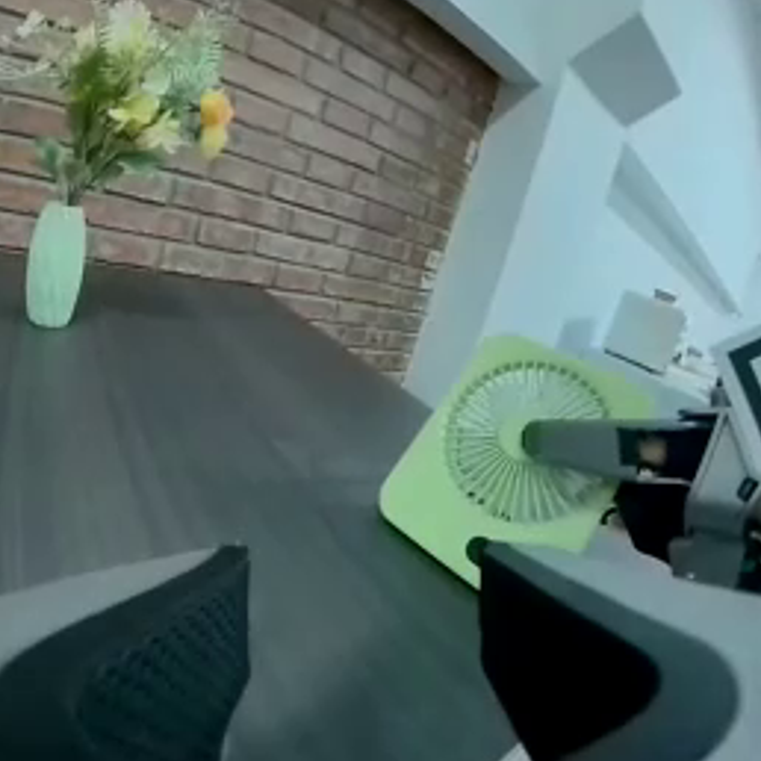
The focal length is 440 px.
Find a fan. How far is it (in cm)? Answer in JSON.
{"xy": [464, 479], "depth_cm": 28.4}
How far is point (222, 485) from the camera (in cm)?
27.9
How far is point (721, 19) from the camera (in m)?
1.66
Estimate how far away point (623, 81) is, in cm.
102.8
